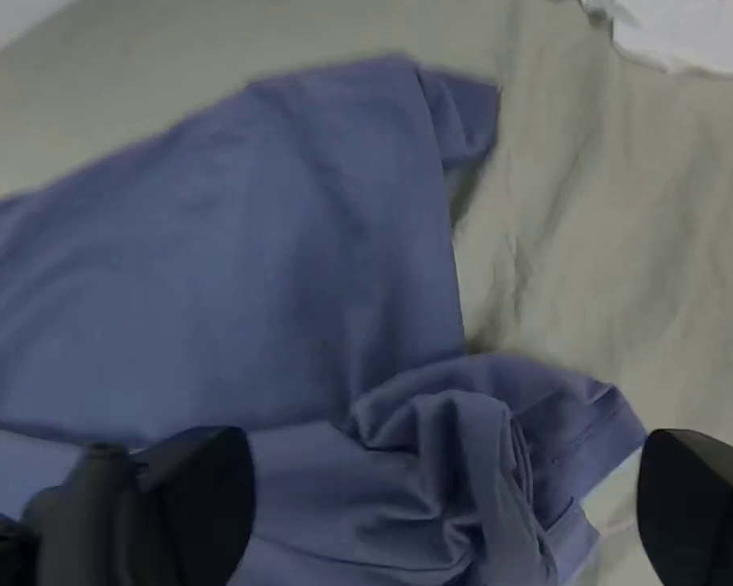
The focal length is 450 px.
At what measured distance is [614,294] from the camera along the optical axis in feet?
0.58

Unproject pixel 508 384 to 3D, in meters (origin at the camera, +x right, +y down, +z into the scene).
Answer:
(0.052, 0.035, 0.163)

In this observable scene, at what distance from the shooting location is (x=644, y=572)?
4.96 inches

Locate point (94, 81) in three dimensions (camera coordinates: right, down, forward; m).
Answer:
(-0.314, -0.221, 0.420)

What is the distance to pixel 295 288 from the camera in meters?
0.20

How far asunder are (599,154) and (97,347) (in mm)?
293

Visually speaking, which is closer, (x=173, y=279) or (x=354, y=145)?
(x=354, y=145)

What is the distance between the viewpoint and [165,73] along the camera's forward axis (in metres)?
0.37

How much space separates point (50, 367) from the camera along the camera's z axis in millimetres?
232

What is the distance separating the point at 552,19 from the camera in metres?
0.28

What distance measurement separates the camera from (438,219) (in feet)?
0.63

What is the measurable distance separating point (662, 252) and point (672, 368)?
5.7 centimetres

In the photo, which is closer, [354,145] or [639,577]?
[639,577]

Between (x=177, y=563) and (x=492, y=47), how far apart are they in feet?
1.05

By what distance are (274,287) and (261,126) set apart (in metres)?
0.10

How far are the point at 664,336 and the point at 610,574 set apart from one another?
3.90 inches

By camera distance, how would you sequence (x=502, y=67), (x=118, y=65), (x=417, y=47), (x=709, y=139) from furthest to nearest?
(x=118, y=65)
(x=417, y=47)
(x=502, y=67)
(x=709, y=139)

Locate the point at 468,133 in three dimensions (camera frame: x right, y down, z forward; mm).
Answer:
(52, -83, 222)

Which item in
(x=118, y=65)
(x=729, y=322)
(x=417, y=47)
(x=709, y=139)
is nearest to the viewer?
(x=729, y=322)

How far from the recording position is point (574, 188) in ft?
0.67

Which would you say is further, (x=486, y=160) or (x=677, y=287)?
(x=486, y=160)

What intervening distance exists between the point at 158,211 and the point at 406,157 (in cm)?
15.5

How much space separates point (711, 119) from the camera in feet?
0.66
